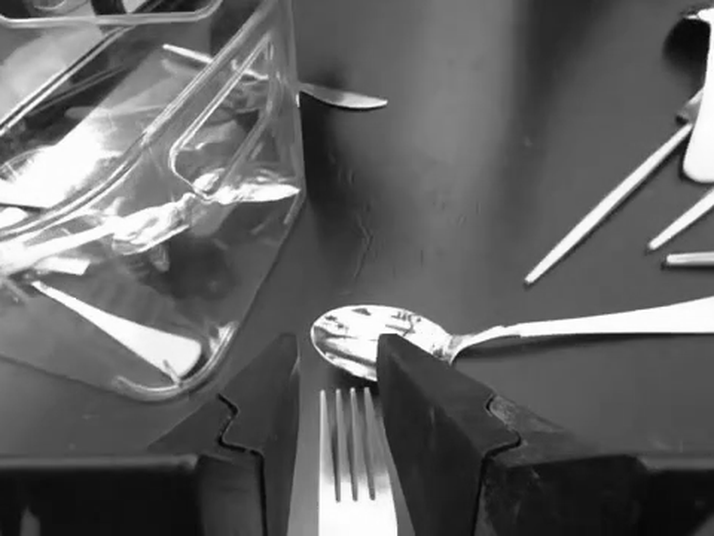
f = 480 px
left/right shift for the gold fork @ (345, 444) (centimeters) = right by 0.7
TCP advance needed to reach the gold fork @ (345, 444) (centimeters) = 3.7
